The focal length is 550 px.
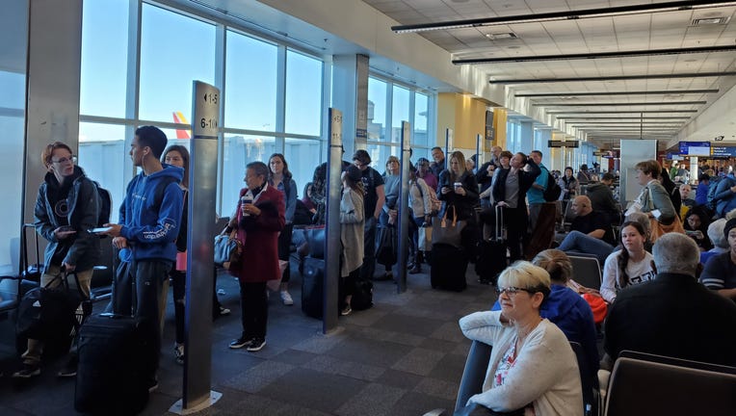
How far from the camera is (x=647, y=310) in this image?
2.22 m

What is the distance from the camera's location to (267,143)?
892cm

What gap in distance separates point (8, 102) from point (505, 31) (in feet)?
27.9

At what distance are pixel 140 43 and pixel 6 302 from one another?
12.6 feet

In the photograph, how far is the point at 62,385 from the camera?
338cm

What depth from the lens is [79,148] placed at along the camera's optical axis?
5844mm

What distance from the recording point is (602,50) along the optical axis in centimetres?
1209

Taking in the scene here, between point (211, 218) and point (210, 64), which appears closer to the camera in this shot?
point (211, 218)

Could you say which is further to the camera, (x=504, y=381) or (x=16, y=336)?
(x=16, y=336)

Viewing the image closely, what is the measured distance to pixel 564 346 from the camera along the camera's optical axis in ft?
5.90

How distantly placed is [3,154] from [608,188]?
5805 millimetres

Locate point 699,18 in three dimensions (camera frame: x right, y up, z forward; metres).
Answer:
(5.56, 3.17, 9.25)

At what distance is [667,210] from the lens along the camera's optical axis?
4.66 meters

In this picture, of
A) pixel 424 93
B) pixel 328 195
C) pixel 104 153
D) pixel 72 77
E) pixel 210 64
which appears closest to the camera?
pixel 328 195

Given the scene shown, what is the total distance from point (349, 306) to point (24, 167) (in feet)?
10.4

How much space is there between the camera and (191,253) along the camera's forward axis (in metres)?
3.09

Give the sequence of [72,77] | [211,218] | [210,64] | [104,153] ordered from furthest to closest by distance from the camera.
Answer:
1. [210,64]
2. [104,153]
3. [72,77]
4. [211,218]

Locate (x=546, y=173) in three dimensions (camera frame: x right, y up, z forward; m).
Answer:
(2.32, 0.44, 7.18)

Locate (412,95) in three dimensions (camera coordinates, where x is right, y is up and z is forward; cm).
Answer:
(115, 288, 1420)

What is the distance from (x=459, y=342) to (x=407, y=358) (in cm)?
60

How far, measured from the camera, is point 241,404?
3.17m

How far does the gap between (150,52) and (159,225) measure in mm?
4390

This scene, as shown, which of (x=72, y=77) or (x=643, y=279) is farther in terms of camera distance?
(x=72, y=77)
